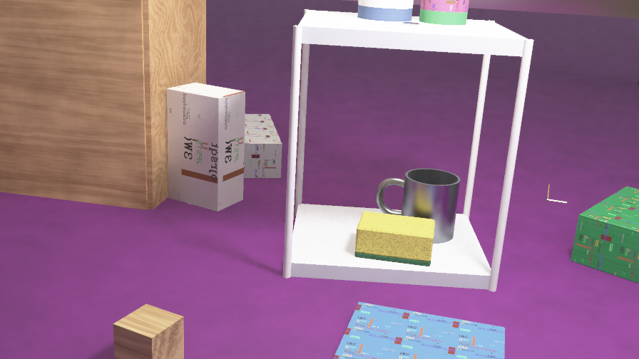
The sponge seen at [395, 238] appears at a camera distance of 816 mm.
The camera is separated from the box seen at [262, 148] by 1132 mm.
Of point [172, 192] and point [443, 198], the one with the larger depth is point [172, 192].
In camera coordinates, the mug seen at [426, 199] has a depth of 868 mm.
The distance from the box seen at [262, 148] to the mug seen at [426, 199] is 356 mm.
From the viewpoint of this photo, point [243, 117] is 1005 mm away.
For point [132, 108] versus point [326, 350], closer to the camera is point [326, 350].
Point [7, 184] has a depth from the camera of 1020 mm.
